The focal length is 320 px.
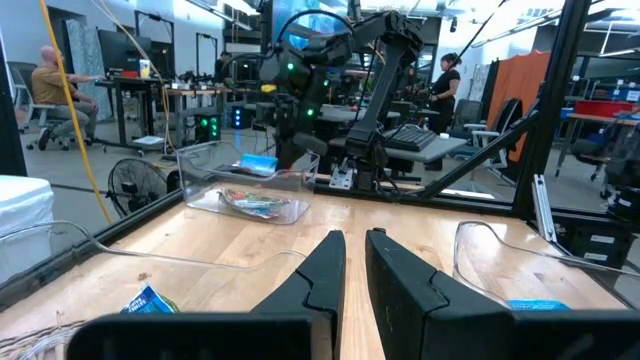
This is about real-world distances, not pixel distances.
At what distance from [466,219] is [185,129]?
3551 mm

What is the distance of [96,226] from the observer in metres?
2.236

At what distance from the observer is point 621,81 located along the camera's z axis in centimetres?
424.8

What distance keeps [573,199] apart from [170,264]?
3.960m

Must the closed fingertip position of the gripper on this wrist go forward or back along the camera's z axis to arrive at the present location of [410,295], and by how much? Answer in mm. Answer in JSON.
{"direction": "back", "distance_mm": 45}

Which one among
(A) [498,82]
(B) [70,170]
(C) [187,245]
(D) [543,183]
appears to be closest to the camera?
(C) [187,245]

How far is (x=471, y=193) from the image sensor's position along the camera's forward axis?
0.839m

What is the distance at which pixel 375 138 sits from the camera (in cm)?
73.3

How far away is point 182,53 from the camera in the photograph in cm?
442.9

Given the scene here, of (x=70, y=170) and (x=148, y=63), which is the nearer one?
(x=70, y=170)

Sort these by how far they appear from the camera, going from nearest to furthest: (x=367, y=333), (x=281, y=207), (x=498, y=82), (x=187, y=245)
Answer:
(x=367, y=333) < (x=187, y=245) < (x=281, y=207) < (x=498, y=82)

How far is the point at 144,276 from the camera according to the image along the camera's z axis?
409 millimetres

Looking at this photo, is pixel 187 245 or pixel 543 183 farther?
pixel 543 183

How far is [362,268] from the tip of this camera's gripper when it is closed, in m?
0.387

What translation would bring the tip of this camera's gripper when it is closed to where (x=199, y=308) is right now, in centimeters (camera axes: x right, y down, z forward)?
(-15.0, 12.3, 25.6)

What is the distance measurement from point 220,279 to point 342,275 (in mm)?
384

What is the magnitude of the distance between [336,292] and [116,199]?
219.6 cm

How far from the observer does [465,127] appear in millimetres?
3425

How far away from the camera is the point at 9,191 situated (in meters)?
1.188

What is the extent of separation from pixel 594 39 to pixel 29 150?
7288mm

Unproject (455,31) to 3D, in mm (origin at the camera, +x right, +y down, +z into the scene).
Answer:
(1888, -2153, 4567)

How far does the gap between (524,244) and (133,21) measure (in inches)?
191.87

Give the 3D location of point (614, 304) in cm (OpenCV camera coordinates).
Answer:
(40.2, 16.8, 44.2)

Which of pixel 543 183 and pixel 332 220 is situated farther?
pixel 543 183

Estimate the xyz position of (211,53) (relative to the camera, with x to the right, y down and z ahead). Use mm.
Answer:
(-1629, -1898, 4722)

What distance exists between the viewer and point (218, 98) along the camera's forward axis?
13.992 feet

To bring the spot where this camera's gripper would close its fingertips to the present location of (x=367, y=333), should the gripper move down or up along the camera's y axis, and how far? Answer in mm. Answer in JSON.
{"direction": "down", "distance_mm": 145}
